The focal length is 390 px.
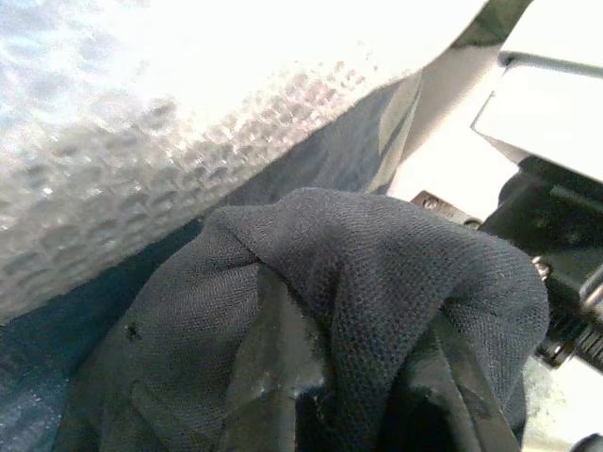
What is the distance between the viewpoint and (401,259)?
6.5 cm

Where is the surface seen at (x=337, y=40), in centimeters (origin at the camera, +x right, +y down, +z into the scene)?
(1.0, -5.4, 11.2)

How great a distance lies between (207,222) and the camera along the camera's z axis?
11.2cm

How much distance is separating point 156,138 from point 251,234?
3.2 cm

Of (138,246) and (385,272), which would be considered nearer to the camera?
(385,272)

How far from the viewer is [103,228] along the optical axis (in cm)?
9.4

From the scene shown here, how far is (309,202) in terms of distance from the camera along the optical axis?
85 mm

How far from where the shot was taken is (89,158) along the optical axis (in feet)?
0.251

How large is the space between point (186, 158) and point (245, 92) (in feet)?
0.073

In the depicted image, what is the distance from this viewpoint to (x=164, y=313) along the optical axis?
0.107 m

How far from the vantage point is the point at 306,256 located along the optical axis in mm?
75

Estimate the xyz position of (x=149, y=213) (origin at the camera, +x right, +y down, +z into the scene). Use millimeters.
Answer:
(-41, -3, 102)

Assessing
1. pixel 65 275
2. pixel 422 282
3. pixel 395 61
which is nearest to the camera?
pixel 422 282

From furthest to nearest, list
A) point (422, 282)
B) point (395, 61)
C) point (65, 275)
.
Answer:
point (395, 61), point (65, 275), point (422, 282)

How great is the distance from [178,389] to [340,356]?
0.206 ft

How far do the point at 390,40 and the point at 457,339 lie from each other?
0.111m

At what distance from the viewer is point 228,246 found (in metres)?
0.103

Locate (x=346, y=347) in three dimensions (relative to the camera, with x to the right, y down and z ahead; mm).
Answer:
(7, 19, 60)

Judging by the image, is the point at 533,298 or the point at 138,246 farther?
the point at 138,246

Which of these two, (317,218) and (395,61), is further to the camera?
(395,61)

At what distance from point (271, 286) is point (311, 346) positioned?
0.024 metres

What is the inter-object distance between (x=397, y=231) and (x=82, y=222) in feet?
0.229

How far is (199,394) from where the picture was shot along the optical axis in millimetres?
98
